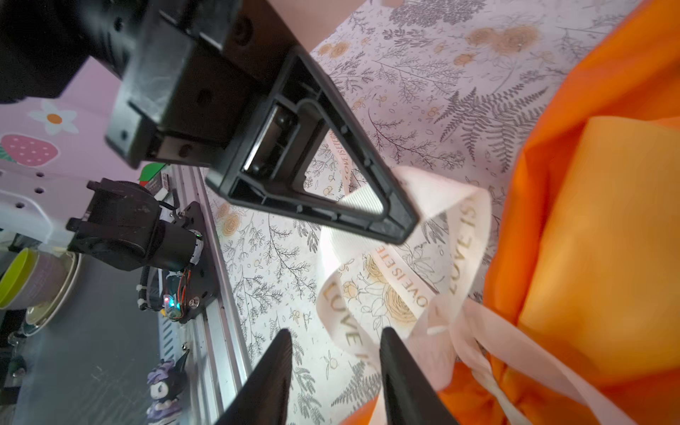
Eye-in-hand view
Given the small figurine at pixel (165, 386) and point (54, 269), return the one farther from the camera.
point (54, 269)
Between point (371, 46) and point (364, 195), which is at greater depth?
point (371, 46)
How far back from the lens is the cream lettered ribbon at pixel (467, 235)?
0.12 m
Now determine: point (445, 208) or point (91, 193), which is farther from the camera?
point (91, 193)
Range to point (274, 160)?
0.10 m
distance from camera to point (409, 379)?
0.07 m
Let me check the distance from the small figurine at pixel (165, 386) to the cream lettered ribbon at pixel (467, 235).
0.34 m
